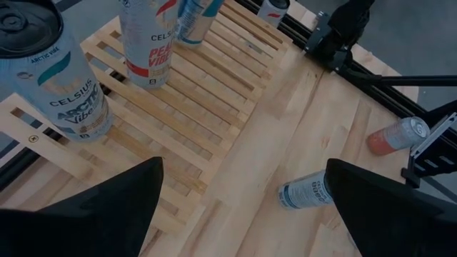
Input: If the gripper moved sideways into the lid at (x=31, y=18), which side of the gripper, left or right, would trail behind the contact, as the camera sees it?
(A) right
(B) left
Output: A
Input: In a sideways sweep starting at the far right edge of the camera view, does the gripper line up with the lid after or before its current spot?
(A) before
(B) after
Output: B
